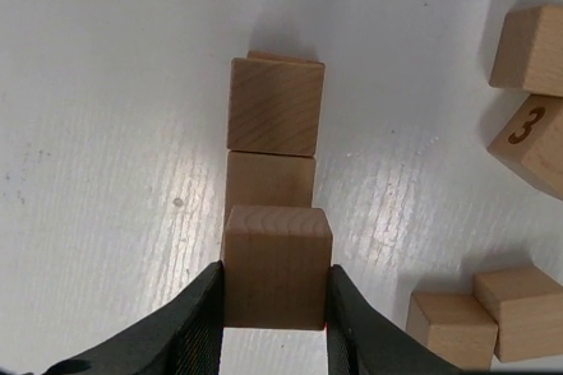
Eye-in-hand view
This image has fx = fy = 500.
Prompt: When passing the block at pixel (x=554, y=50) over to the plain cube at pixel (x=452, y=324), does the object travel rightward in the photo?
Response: no

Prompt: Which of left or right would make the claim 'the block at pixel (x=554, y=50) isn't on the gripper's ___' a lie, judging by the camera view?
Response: right

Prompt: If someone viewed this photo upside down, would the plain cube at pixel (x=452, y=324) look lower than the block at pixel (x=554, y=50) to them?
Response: no

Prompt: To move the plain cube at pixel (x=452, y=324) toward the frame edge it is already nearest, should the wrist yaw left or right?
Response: left

